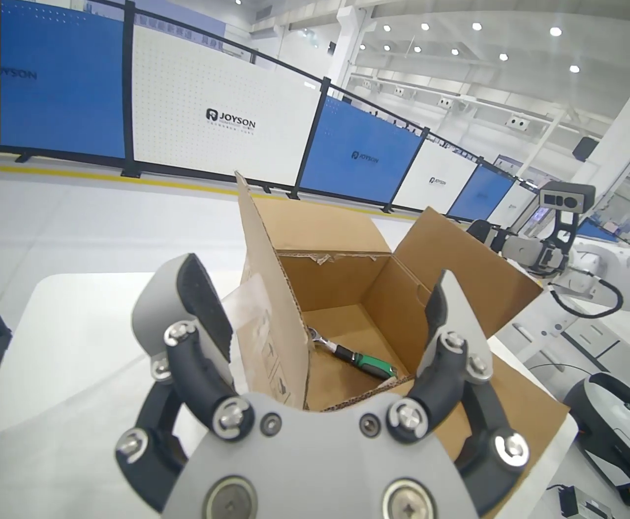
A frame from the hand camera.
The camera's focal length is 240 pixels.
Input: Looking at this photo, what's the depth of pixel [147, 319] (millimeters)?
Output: 77 mm
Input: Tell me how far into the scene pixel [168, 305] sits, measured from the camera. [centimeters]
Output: 7.9 cm
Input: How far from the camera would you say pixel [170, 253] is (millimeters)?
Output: 1373 mm
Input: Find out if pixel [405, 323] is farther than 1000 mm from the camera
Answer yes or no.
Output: no
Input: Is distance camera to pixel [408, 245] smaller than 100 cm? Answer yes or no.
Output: yes
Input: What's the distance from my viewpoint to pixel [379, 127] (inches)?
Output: 101.2 in
